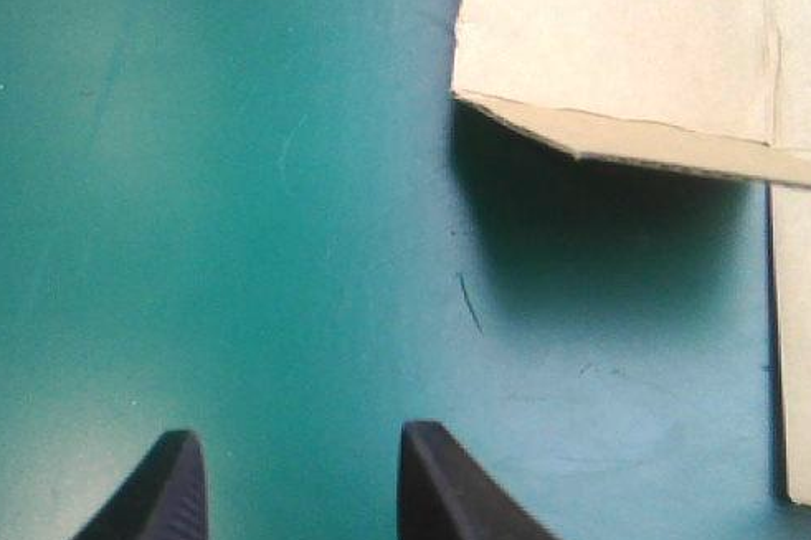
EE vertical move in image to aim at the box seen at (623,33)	Up.
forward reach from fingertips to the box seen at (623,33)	16.9 cm.
